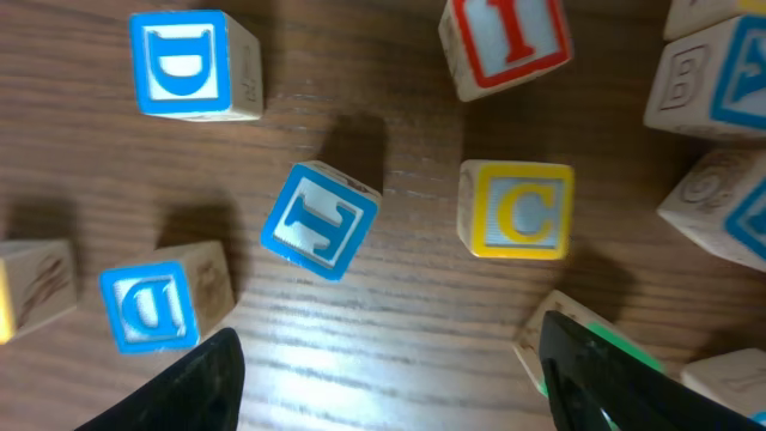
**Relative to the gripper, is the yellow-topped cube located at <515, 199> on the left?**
no

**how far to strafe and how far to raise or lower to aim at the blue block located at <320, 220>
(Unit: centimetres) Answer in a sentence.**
Go 1.9 centimetres to the left and 1.8 centimetres up.

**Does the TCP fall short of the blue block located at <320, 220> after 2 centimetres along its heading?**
yes

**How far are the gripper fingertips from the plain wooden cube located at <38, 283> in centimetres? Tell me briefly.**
13.9 centimetres.

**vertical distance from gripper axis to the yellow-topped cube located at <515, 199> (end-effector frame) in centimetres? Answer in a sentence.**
Shift 2.5 centimetres up to line up.

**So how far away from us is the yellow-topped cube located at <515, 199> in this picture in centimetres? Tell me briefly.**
12.0 centimetres, roughly.

